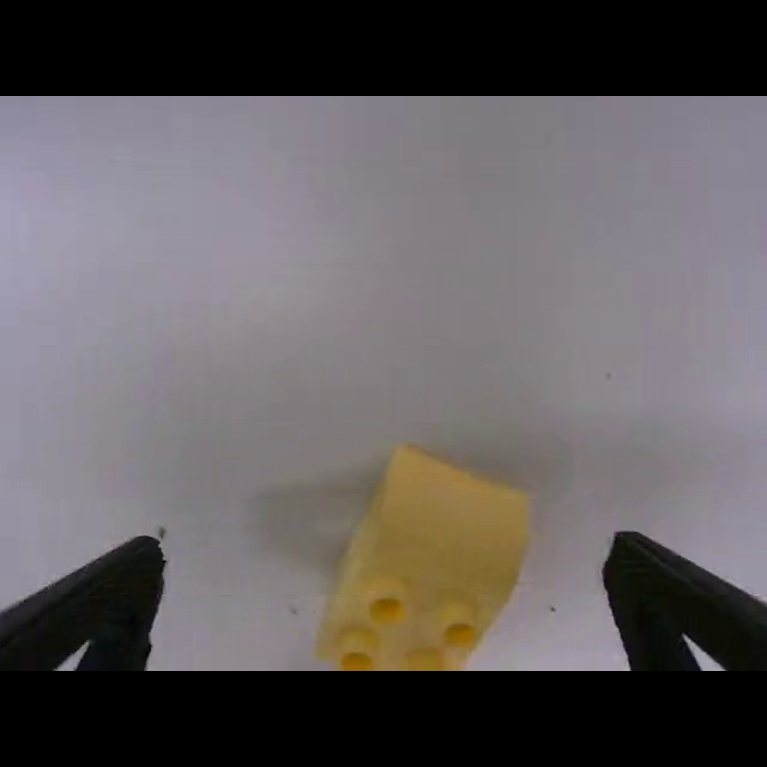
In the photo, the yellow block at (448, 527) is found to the right of the gripper.
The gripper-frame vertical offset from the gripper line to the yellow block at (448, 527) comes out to 0.8 centimeters up.
